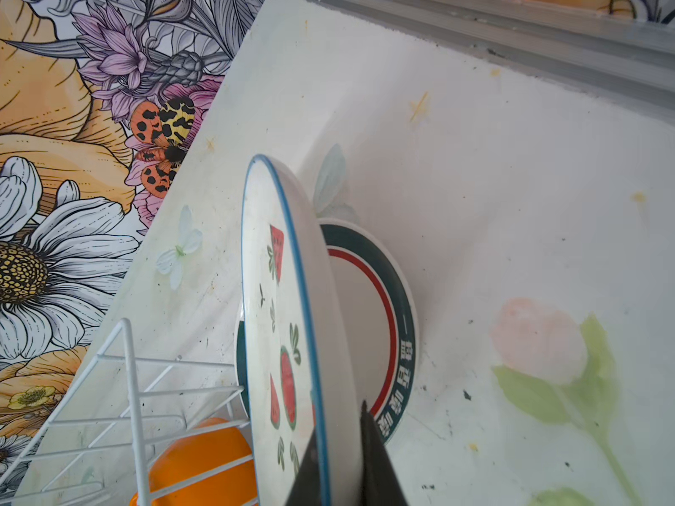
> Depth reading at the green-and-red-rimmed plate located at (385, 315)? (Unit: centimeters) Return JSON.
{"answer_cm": 16.1}
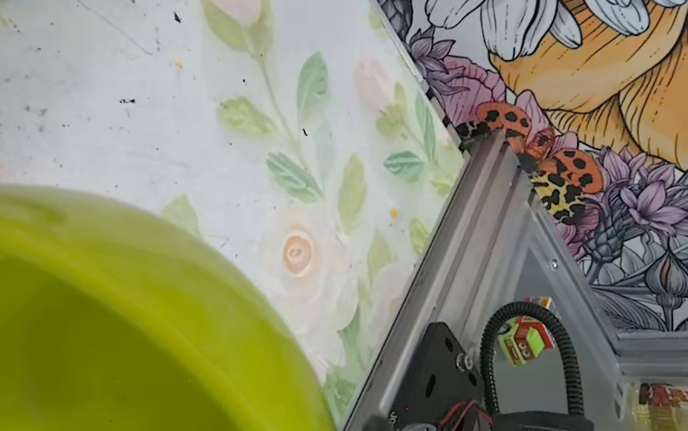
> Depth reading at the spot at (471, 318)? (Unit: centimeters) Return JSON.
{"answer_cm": 46.6}
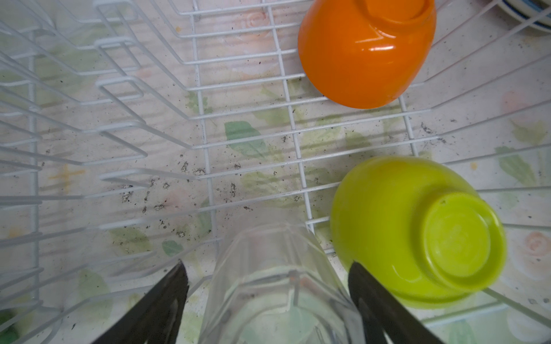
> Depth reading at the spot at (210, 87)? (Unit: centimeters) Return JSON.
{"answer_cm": 20.3}
